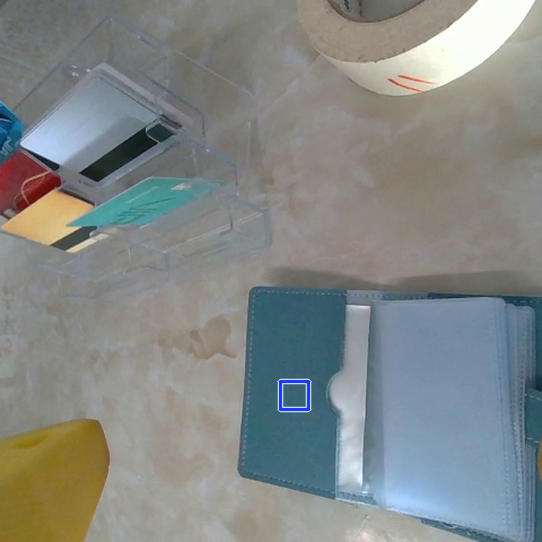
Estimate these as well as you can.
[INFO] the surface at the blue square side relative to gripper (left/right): Left.
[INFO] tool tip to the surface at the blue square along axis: 12 centimetres.
